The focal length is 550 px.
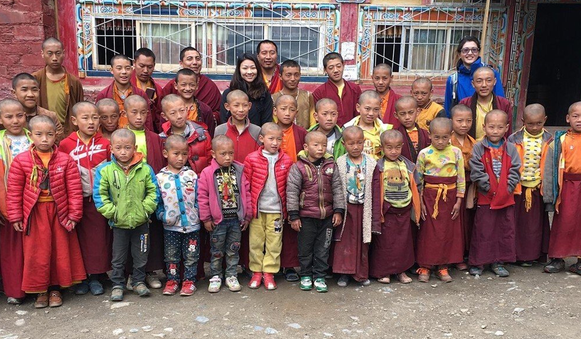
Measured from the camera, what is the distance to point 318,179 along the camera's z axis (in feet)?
13.0

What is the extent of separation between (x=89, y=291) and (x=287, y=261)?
58.9 inches

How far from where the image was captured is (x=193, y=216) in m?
3.90

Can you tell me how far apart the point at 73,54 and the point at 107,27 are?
570mm

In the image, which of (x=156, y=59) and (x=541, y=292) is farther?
(x=156, y=59)

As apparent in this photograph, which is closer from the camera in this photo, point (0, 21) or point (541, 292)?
point (541, 292)

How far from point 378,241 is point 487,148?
1.14m

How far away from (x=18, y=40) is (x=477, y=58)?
534 cm

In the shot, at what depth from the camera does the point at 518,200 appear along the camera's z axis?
454 cm

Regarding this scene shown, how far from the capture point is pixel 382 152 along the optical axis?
4221 millimetres

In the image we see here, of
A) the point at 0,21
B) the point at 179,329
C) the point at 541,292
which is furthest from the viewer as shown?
the point at 0,21

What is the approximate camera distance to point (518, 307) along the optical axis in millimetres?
3823

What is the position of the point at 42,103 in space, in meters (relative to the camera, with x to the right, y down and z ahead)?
(-2.21, -0.59, 4.83)

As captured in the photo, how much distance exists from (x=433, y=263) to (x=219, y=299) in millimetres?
1698

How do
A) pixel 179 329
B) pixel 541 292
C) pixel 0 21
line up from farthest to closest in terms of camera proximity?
pixel 0 21 > pixel 541 292 > pixel 179 329

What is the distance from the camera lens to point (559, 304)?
12.7 ft

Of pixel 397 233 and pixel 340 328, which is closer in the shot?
pixel 340 328

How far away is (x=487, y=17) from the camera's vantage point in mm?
7058

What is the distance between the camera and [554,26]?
1022 cm

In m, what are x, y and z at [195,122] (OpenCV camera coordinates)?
(-0.75, -0.37, 4.33)

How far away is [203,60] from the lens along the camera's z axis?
284 inches

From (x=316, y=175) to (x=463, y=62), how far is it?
6.97ft

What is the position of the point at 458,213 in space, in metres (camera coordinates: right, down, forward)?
(1.31, 0.34, 4.30)
